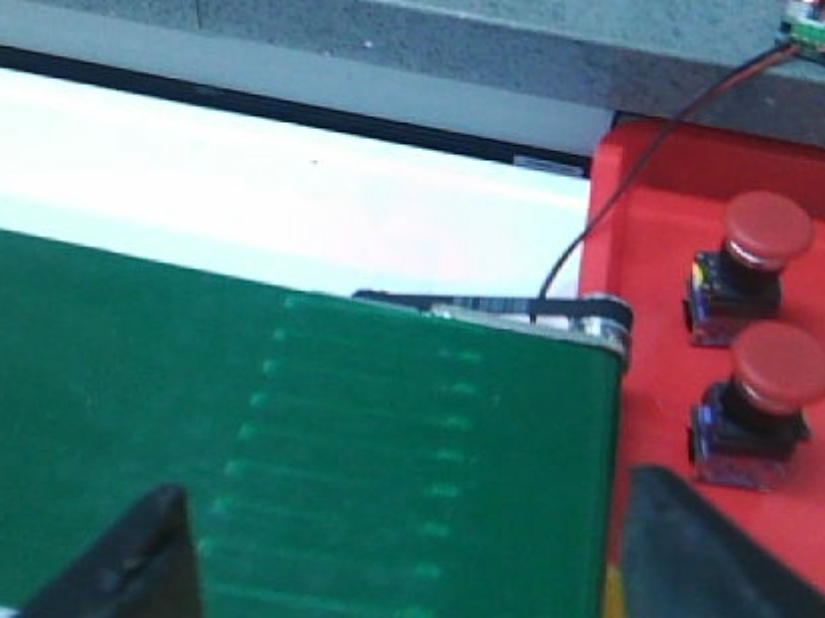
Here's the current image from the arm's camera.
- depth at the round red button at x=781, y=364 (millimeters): 377
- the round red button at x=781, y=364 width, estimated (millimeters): 35
